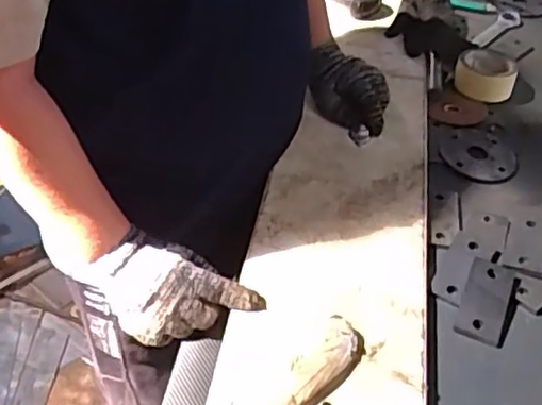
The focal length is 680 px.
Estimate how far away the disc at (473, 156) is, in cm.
97.5
